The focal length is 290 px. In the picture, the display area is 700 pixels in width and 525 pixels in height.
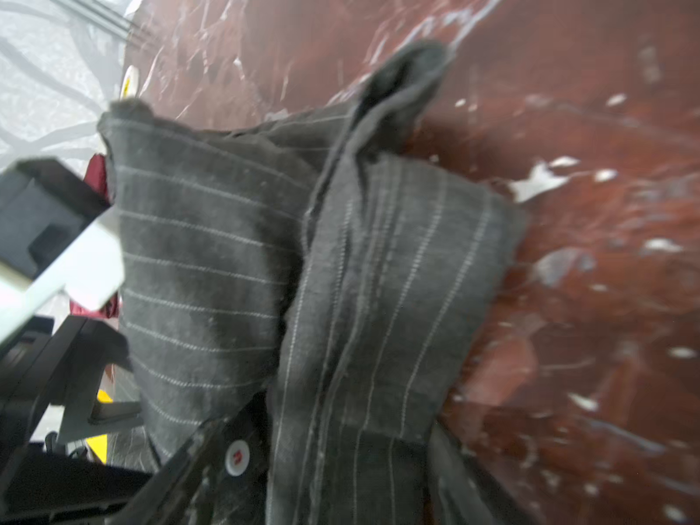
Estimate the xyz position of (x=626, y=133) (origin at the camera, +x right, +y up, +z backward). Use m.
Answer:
(0.066, 0.029, -0.080)

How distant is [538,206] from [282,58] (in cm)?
16.7

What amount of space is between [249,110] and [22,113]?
2.108 ft

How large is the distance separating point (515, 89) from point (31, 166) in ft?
0.490

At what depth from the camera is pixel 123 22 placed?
58.0 centimetres

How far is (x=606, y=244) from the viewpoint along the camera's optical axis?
3.12 inches

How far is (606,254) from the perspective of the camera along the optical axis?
79 mm

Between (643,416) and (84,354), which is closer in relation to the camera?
(643,416)

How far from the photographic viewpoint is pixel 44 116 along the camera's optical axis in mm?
516

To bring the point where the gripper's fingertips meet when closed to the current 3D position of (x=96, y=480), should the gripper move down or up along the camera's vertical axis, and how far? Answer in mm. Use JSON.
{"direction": "down", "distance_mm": 21}

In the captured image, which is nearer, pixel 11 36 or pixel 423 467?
pixel 423 467

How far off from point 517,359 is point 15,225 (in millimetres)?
151

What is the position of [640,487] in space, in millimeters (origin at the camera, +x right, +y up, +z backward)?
(62, -46, -71)

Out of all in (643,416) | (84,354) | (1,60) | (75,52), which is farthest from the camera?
(75,52)

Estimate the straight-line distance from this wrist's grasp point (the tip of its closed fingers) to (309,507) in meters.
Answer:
0.018

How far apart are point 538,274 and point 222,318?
0.091m

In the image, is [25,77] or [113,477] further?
[25,77]

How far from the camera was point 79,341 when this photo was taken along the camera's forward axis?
0.141 metres

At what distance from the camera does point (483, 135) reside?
100 mm

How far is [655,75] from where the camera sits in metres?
0.078

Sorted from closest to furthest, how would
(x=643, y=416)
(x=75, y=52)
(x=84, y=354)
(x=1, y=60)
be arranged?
(x=643, y=416)
(x=84, y=354)
(x=1, y=60)
(x=75, y=52)

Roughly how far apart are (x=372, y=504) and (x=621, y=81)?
0.408 ft

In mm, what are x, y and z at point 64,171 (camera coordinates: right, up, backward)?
(-96, 29, -89)

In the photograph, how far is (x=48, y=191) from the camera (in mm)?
80

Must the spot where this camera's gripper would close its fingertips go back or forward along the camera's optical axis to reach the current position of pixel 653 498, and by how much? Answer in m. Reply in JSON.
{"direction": "back", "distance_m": 0.024}

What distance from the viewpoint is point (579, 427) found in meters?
0.078

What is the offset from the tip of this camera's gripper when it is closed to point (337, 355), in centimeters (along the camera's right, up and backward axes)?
(0.7, 2.7, 1.1)
